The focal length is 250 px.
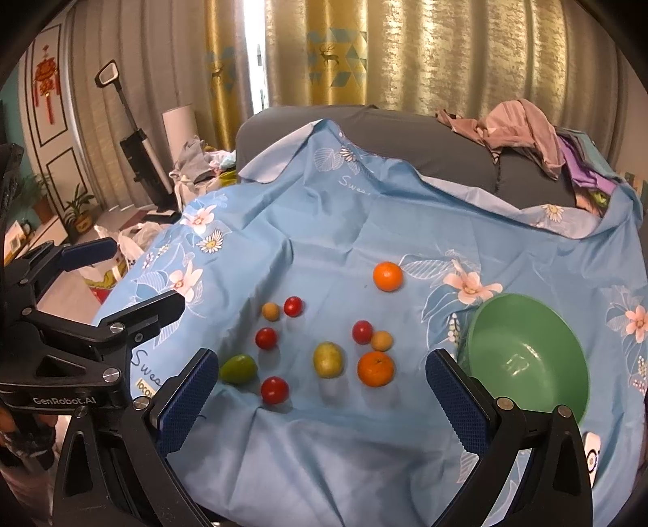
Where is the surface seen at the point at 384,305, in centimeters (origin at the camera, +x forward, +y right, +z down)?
(35.8, 9.1, 3.9)

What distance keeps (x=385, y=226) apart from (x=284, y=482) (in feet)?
1.501

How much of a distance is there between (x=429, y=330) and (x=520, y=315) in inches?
5.53

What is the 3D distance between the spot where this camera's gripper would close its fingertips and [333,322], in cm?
21.2

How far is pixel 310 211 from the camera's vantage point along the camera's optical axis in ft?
1.736

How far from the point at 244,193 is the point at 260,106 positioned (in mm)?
652

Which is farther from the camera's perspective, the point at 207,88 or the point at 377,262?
the point at 207,88

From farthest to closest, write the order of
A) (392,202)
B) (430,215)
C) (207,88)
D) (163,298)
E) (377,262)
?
(207,88) → (392,202) → (430,215) → (377,262) → (163,298)

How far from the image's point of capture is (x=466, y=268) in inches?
14.83

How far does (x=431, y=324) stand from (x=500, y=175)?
488 mm

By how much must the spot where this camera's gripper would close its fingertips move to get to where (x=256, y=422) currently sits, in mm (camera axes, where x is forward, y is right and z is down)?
(88, -68, 109)

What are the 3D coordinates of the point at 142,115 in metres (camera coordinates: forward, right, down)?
(0.957, -1.081, -0.973)

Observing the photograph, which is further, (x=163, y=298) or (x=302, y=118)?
(x=302, y=118)

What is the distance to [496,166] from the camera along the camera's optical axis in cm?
49.3

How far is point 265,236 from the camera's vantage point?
44.5 centimetres

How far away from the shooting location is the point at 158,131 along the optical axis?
105.6 centimetres

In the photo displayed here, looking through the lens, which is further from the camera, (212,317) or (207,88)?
(207,88)

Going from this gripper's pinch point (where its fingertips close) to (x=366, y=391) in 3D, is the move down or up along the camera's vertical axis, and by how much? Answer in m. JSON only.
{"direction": "down", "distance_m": 0.094}

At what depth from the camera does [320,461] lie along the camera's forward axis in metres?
0.198

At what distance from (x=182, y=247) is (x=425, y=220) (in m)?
0.518

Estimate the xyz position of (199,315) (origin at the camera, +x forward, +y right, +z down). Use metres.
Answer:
(0.345, -0.187, 0.056)

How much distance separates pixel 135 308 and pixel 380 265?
325 mm

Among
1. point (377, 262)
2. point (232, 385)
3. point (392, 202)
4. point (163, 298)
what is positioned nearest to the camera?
point (163, 298)

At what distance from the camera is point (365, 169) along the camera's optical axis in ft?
1.865

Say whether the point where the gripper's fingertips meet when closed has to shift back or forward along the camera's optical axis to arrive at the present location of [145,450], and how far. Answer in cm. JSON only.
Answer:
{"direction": "back", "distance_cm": 8.8}

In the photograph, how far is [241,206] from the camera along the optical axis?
1.763 feet

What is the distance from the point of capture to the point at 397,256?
15.24 inches
